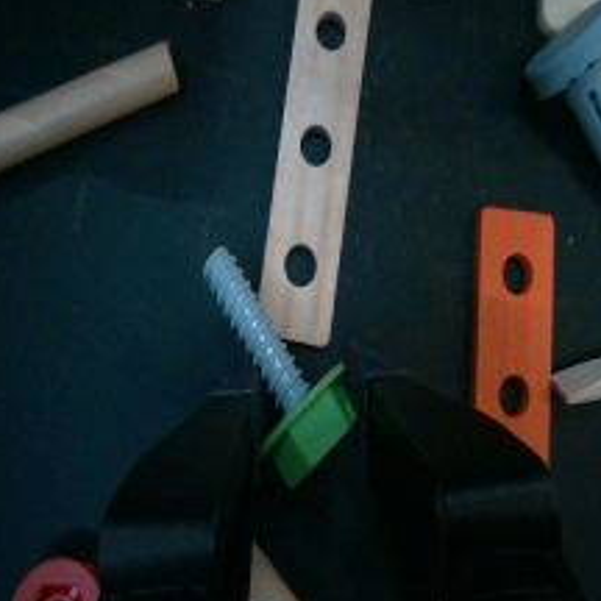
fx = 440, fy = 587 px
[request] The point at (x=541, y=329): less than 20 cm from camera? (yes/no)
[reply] Yes
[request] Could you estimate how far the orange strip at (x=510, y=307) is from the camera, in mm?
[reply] Around 132 mm.
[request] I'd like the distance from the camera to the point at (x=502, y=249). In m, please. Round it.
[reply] About 0.13 m from the camera.
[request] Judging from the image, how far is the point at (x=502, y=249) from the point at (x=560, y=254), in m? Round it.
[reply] About 0.02 m.
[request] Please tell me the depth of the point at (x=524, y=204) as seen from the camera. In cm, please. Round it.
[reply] The camera is 14 cm from the point at (x=524, y=204).
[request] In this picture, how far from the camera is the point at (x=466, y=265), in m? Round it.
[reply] Somewhere near 0.14 m.
